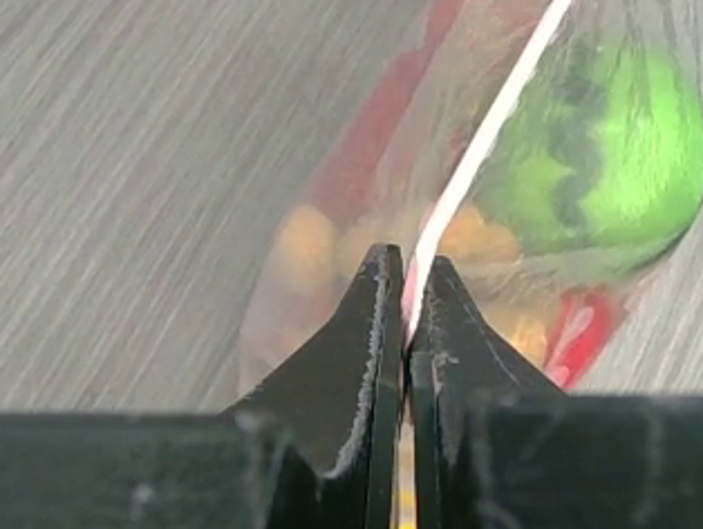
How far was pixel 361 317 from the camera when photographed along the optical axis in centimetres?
11.5

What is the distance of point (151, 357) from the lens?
1.497ft

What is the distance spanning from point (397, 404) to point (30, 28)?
0.470 meters

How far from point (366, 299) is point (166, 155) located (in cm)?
37.5

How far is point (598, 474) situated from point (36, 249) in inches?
18.47

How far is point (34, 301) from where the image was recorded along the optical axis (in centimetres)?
46.4

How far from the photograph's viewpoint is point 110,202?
1.556 ft

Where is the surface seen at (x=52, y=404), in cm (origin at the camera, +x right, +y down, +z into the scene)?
(-14.5, 6.7, 45.3)

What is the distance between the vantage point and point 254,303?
0.455 m

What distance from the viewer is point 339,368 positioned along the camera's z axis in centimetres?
9.7

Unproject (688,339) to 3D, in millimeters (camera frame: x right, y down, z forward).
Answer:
(175, 39, 450)

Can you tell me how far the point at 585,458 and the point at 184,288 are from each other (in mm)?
440

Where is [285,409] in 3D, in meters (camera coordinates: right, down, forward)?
(-0.006, 0.013, 0.086)

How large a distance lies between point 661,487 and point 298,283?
42.5cm

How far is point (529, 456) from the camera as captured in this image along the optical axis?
34mm

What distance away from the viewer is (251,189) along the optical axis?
473 millimetres

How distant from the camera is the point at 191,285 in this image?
0.464 m
